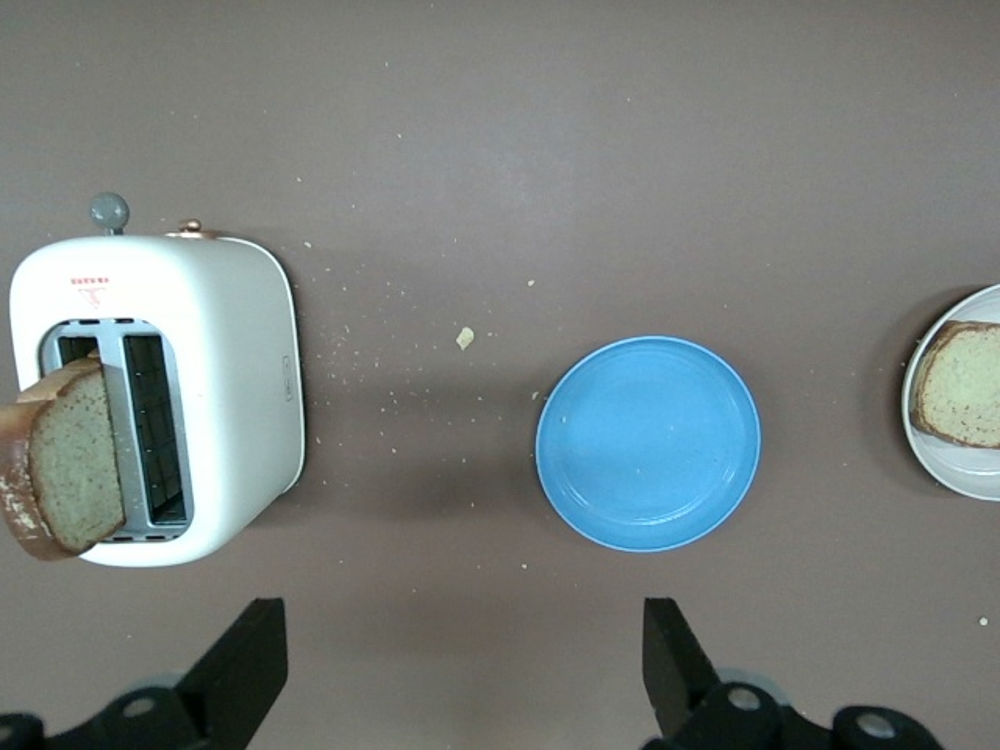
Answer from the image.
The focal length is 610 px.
Could a parallel gripper set to 400 millimeters close around the blue plate seen at (647, 442)? (Y/N)

Y

How far apart are the brown table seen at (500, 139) and the beige plate seen at (966, 467) in real space, point to point?

Roughly 514 millimeters

closer to camera: the beige plate seen at (966, 467) or the white toaster?

The white toaster

